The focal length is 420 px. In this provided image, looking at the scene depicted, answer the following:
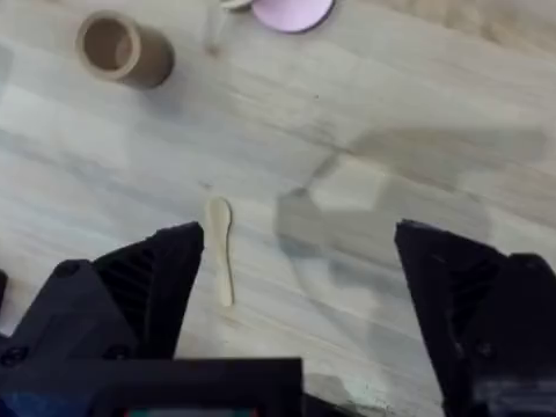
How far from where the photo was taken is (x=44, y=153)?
1.470 feet

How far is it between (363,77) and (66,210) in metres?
0.331

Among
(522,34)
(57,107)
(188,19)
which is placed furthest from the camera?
(57,107)

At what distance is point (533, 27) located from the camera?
35.7 centimetres

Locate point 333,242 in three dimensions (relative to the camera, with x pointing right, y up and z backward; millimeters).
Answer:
(54, -33, -413)

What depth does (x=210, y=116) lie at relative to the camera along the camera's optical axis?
0.414 meters

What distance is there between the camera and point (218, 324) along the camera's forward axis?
1.463 feet

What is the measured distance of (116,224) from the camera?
0.447 m

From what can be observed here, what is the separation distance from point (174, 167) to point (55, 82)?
14.8cm

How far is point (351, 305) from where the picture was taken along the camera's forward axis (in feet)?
1.376

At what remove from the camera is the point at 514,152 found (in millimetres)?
374

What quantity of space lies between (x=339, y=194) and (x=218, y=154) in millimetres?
125

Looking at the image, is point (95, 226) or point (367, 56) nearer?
point (367, 56)

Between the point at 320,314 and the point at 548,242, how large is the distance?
0.737 feet

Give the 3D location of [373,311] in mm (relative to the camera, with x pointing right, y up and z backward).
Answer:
(95, -102, -417)

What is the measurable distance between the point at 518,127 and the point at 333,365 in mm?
289

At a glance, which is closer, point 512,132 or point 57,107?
point 512,132

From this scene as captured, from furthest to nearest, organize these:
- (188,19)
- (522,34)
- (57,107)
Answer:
(57,107) → (188,19) → (522,34)

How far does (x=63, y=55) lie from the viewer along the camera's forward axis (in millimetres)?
429

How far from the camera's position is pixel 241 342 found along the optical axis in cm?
44.5

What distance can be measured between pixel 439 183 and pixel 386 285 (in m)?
0.111

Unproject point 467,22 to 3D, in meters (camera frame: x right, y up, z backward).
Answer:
(0.167, 0.164, -0.365)

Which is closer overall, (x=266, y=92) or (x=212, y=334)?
(x=266, y=92)
